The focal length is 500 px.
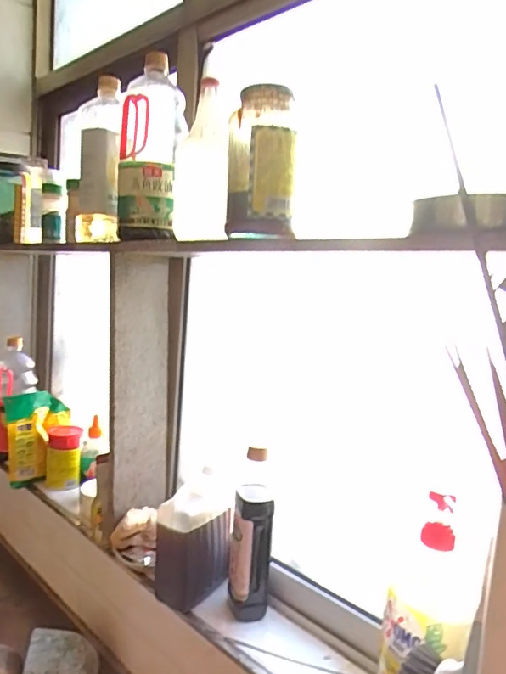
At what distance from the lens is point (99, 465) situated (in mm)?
871

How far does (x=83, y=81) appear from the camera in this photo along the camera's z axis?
3.733 feet

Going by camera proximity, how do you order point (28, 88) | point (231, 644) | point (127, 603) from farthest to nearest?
point (28, 88) > point (127, 603) > point (231, 644)

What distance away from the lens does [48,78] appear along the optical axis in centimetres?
121.8

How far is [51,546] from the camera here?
45.56 inches

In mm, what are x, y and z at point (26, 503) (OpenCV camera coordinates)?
(-555, 409, 1218)

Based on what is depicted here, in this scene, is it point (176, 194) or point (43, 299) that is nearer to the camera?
point (176, 194)

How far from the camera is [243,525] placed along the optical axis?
67.4 centimetres

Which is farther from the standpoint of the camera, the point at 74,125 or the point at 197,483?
the point at 74,125

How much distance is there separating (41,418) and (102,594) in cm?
39.8

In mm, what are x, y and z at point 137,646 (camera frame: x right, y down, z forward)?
(-187, 499, 800)

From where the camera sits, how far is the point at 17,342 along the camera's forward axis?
125.2 cm

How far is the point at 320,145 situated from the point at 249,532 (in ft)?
1.713

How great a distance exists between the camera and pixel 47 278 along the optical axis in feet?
4.135

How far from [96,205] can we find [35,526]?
0.806 m

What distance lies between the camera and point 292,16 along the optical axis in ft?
2.226

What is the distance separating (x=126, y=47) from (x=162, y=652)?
1.113 metres

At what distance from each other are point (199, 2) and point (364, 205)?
425 mm

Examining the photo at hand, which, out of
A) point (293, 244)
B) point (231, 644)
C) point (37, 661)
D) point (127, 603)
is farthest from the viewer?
point (127, 603)

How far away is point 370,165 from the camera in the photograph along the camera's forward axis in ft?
2.363

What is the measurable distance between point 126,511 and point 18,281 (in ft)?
2.427

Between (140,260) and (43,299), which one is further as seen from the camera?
(43,299)

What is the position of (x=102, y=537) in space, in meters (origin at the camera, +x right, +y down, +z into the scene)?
(-0.262, 0.349, 0.864)
